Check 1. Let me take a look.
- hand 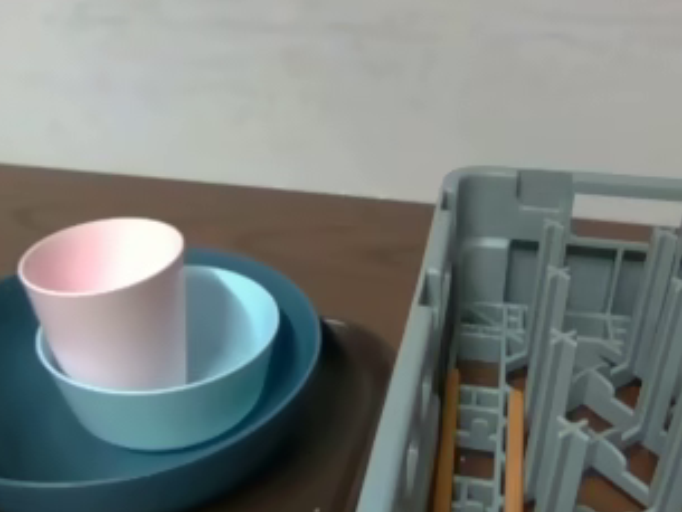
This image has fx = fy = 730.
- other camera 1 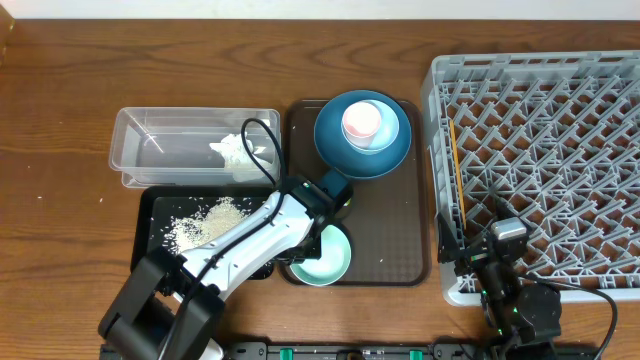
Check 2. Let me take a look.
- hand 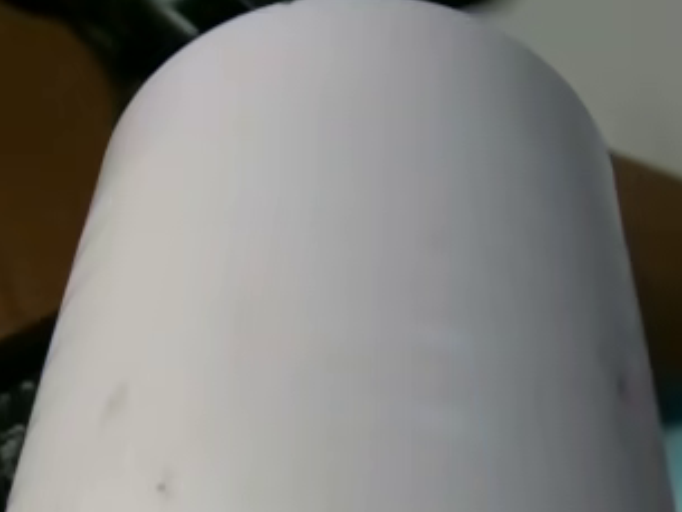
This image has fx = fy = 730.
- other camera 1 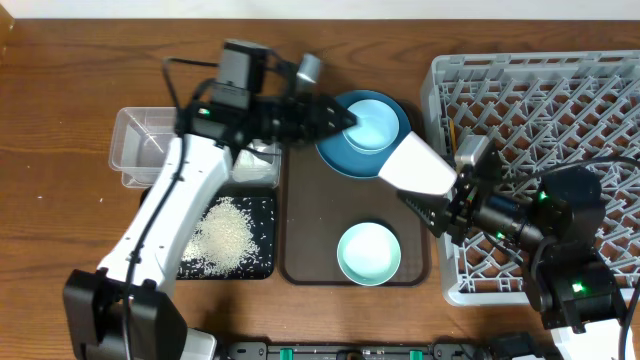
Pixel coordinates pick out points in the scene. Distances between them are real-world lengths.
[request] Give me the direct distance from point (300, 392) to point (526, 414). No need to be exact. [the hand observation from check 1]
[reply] Estimated: 4 in.
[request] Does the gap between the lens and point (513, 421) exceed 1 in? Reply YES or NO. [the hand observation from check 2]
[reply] YES
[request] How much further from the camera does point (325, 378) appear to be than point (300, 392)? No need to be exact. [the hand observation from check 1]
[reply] Approximately 3 in.
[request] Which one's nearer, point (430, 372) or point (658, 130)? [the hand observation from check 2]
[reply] Point (430, 372) is nearer the lens.
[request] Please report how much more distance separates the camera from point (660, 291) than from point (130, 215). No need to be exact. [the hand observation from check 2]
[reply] Point (660, 291) is farther by 19 in.
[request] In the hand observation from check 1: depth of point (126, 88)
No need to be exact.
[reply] Estimated at 26 in.
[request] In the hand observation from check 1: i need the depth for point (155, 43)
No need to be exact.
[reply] About 25 in.
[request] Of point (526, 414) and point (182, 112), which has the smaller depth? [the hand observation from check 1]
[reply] point (526, 414)
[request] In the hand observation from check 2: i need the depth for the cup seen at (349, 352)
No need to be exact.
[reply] About 3 in from the camera.
